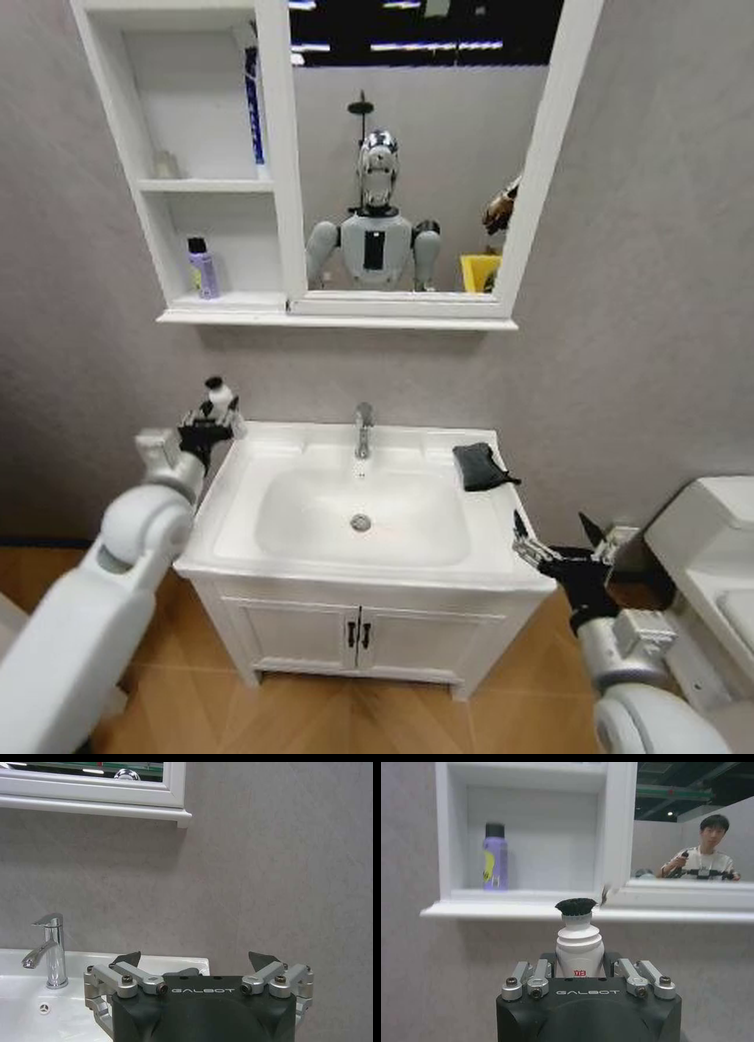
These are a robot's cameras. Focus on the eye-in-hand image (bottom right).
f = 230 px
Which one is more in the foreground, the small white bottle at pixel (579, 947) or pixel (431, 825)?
The small white bottle at pixel (579, 947).
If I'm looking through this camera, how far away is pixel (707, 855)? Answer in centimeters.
Roughly 43.7 cm.
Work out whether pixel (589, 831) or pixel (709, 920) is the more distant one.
Pixel (589, 831).
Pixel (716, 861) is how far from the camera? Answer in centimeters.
Roughly 44.0 cm.
